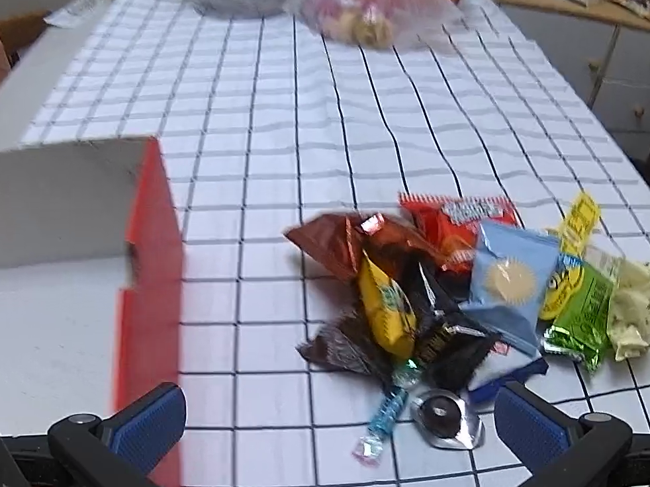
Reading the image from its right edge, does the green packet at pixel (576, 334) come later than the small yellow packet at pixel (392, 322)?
No.
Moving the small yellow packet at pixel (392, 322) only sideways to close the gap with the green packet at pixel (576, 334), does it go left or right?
Right.
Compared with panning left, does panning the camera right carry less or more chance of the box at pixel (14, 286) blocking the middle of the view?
Less.
